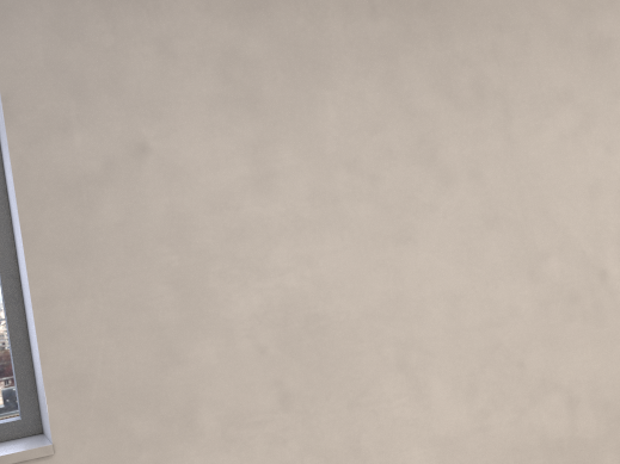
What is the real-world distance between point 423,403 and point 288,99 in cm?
140

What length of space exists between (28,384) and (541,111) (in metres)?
2.50

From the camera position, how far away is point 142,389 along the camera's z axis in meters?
4.12

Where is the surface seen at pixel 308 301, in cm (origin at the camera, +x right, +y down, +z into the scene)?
(0, 28, 435)

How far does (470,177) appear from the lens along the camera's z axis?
4.63 meters

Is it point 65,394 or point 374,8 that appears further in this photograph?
point 374,8

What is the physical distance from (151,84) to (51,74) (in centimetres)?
37

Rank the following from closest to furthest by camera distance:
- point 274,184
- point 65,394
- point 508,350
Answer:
1. point 65,394
2. point 274,184
3. point 508,350

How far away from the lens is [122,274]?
13.5 ft

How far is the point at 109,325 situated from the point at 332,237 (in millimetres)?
962

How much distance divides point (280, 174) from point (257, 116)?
26 centimetres

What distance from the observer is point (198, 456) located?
4.17 meters

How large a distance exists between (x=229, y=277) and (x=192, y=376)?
0.41m

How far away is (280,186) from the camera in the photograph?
435 cm

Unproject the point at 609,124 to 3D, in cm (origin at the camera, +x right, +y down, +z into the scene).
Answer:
(141, -51, 489)

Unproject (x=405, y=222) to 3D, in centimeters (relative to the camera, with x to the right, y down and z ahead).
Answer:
(41, -4, 452)

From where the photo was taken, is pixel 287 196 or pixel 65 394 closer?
pixel 65 394

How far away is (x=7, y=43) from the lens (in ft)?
13.3

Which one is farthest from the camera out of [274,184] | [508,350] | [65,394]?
[508,350]

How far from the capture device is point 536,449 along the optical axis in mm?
4646

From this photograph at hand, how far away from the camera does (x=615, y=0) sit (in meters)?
4.95

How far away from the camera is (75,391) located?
159 inches
